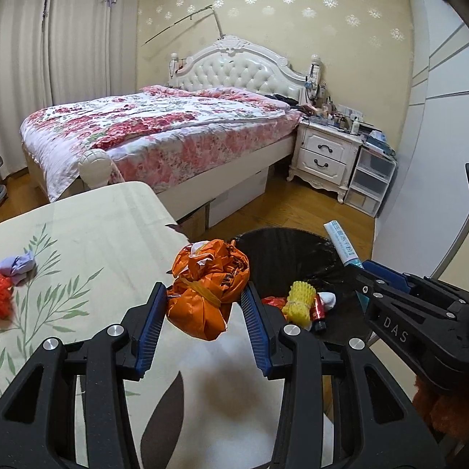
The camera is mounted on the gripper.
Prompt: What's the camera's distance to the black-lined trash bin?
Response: 40.1 cm, roughly.

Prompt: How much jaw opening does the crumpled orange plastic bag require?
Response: I'd estimate 3.9 cm.

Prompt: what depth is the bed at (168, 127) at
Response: 74.7 cm.

